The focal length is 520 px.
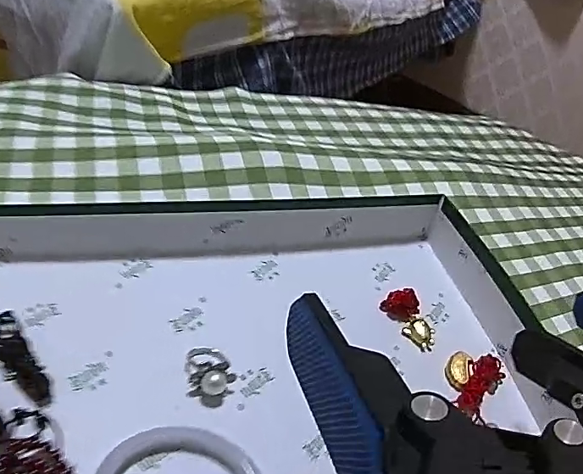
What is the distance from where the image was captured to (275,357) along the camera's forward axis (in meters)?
0.258

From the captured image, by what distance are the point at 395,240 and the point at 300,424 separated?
0.158 meters

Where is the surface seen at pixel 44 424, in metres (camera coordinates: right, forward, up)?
(-0.098, 0.194, -0.083)

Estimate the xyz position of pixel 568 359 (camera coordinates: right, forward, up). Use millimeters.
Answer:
(103, 167, -45)

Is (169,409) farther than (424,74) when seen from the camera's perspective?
No

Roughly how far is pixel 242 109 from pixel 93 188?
21.2cm

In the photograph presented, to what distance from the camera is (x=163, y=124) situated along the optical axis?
422 mm

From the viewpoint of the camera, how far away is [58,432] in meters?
0.194

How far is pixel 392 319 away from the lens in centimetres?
29.9

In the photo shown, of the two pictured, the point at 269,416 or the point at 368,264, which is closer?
the point at 269,416

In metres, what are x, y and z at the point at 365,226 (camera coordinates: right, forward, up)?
(0.048, 0.335, 0.006)

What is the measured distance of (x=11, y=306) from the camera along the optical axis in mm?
232

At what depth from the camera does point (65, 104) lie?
15.71 inches

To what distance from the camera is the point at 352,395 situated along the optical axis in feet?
0.304

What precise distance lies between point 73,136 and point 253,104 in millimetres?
205

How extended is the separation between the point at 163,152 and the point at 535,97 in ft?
5.321

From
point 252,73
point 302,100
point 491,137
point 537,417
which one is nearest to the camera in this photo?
point 537,417

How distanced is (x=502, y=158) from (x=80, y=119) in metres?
0.440

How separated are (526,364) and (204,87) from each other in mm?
488

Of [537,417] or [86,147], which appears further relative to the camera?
[86,147]

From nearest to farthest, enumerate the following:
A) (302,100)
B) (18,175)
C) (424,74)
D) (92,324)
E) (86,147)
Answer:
1. (92,324)
2. (18,175)
3. (86,147)
4. (302,100)
5. (424,74)

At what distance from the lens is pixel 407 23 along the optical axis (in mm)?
1095

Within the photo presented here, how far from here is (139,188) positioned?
0.331 meters
